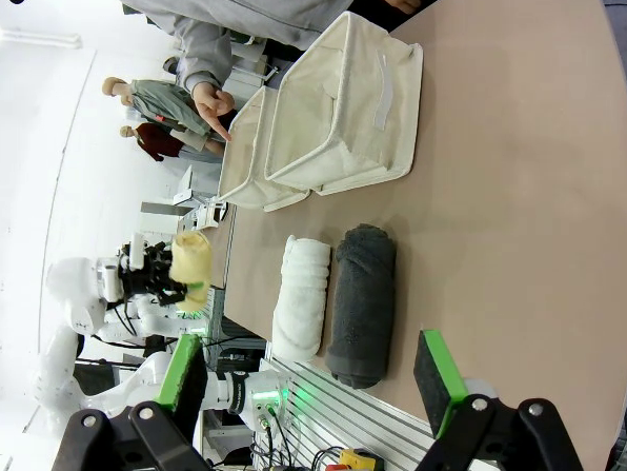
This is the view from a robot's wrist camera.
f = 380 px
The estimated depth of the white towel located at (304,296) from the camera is 62.5 centimetres.
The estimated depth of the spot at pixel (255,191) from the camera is 80.5 centimetres.
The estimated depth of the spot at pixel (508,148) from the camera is 36.8 centimetres.
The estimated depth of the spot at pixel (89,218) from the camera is 447.4 centimetres.
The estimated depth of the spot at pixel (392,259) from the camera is 49.9 centimetres.
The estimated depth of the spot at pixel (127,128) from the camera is 478.3 centimetres.
